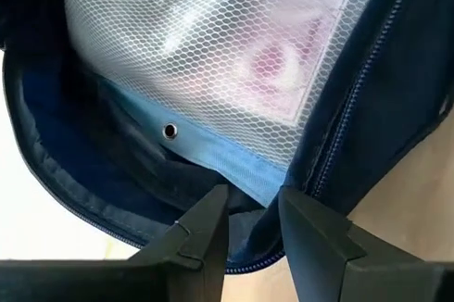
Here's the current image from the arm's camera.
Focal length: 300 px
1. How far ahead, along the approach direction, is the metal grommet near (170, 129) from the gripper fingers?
Approximately 11.4 cm.
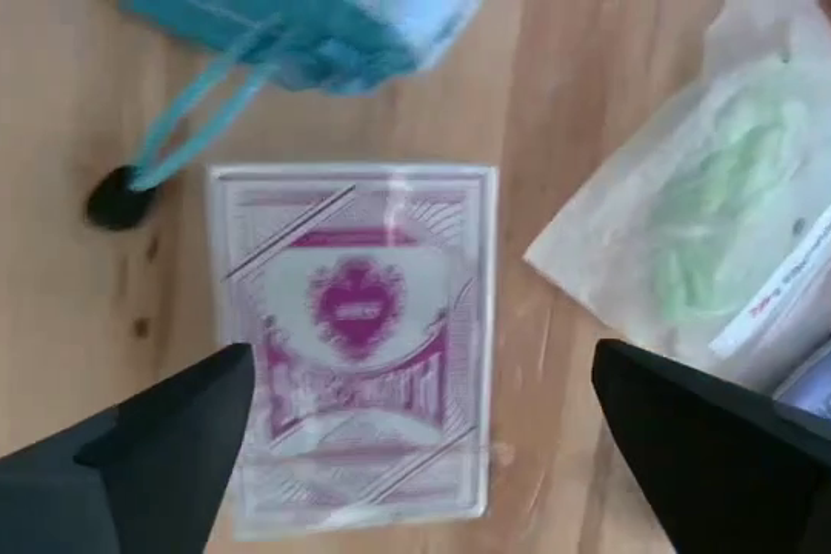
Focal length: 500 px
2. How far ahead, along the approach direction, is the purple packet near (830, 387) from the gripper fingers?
Approximately 3.3 cm.
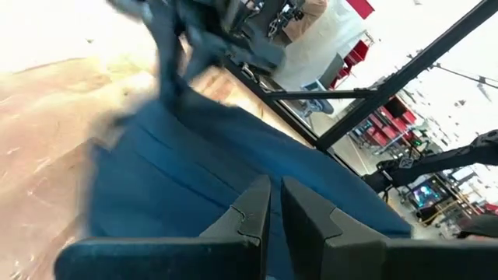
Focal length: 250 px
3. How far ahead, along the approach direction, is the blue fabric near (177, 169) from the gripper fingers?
Approximately 13.7 cm.
